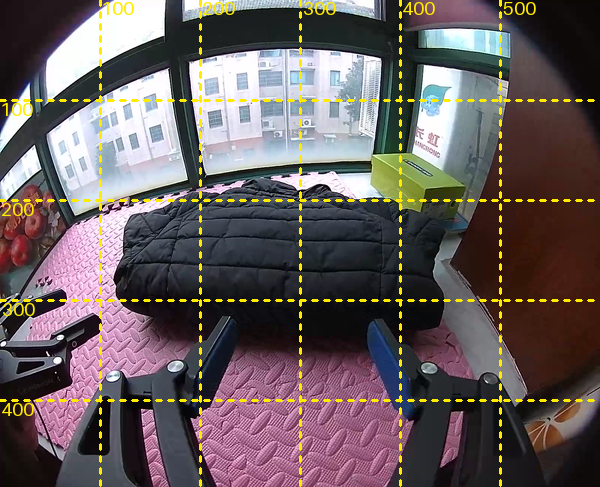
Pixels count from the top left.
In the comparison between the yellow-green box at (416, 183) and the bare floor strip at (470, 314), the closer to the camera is the bare floor strip.
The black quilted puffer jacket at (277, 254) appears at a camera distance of 22.2 centimeters.
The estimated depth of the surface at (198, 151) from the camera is 47.2 centimeters.
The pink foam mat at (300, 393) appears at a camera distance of 19.5 centimeters.
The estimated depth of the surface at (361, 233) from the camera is 24.1 centimeters.
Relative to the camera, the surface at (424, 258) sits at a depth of 21.6 centimeters.
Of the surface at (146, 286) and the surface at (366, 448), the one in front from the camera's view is the surface at (366, 448).
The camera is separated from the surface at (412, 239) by 23.3 centimeters.
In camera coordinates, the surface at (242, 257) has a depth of 22.1 centimeters.
